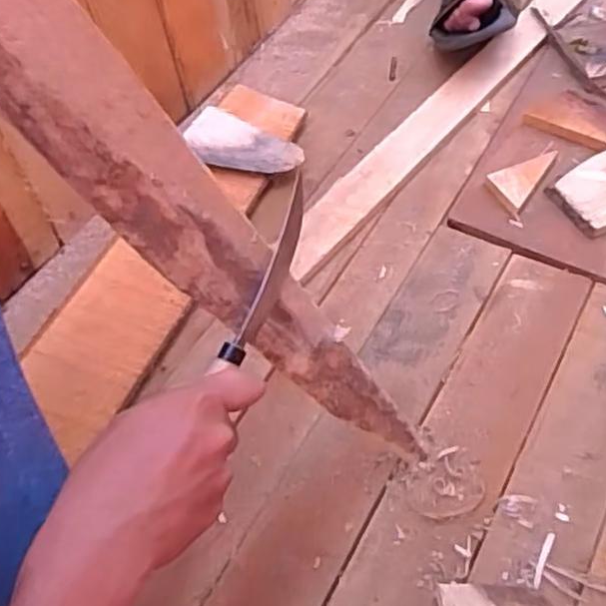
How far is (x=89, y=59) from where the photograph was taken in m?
0.34

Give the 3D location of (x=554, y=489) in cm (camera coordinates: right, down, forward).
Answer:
(21.9, 16.2, 61.0)

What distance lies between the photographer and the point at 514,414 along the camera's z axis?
65.5 cm

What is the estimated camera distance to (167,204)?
1.277 ft

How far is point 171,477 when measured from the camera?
1.232 ft

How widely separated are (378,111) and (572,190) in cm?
26.9

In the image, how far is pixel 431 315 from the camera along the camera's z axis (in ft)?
2.37

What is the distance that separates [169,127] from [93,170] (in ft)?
0.15

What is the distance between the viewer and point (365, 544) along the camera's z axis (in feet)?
2.00

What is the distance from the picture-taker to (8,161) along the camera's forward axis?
2.315 feet

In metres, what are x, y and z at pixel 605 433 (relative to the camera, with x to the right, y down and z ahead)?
(0.274, 0.119, 0.630)

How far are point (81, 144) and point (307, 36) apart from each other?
0.72m

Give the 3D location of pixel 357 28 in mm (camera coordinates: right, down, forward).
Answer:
(79, -398, 999)

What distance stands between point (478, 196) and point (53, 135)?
1.834 feet

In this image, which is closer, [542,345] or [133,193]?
[133,193]

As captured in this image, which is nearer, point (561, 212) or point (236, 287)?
point (236, 287)

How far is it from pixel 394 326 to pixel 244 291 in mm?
303

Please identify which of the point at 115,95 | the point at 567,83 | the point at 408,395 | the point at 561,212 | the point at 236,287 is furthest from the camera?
the point at 567,83

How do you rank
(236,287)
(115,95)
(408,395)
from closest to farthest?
(115,95)
(236,287)
(408,395)

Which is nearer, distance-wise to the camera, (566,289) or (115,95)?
(115,95)

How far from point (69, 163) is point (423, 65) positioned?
0.69 metres

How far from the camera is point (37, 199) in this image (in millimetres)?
752

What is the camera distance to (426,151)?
2.735 ft
